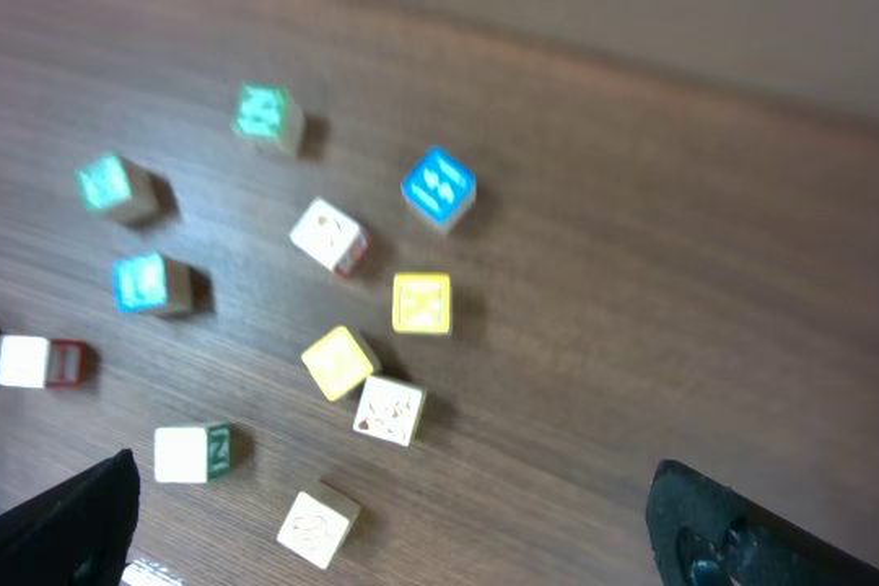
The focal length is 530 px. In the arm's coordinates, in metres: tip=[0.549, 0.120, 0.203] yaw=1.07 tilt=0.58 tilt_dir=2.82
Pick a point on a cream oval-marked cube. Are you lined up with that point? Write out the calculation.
Cream oval-marked cube: pixel (389, 409)
Spot straight below the gripper: (437, 405)
Offset right in the picture ≈ -0.024 m
Offset up in the picture ≈ 0.000 m
Picture right, in the arm's axes = (cos(yaw), sin(yaw)) = (cos(1.07), sin(1.07)) = (0.480, 0.877)
Picture up, in the arm's axes = (-sin(yaw), cos(yaw)) = (-0.877, 0.480)
Move = offset right * picture right + offset up * picture up = -0.024 * (0.480, 0.877) + 0.000 * (-0.877, 0.480) = (-0.012, -0.021) m
Target = tip + move = (0.549, 0.120) + (-0.012, -0.021) = (0.537, 0.099) m
Length of the move = sqrt((-0.012)^2 + (-0.021)^2) = 0.024 m
Lined up (within 0.02 m)? 0.024 >= 0.02, so no
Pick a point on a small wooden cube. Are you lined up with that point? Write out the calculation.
Small wooden cube: pixel (324, 511)
Spot straight below the gripper: (437, 405)
Offset right in the picture ≈ -0.058 m
Offset up in the picture ≈ -0.054 m
Picture right, in the arm's axes = (cos(yaw), sin(yaw)) = (cos(1.07), sin(1.07)) = (0.480, 0.877)
Picture up, in the arm's axes = (-sin(yaw), cos(yaw)) = (-0.877, 0.480)
Move = offset right * picture right + offset up * picture up = -0.058 * (0.480, 0.877) + (-0.054) * (-0.877, 0.480) = (0.020, -0.077) m
Target = tip + move = (0.549, 0.120) + (0.020, -0.077) = (0.569, 0.043) m
Length of the move = sqrt(0.020^2 + (-0.077)^2) = 0.080 m
Lined up (within 0.02 m)? 0.080 >= 0.02, so no
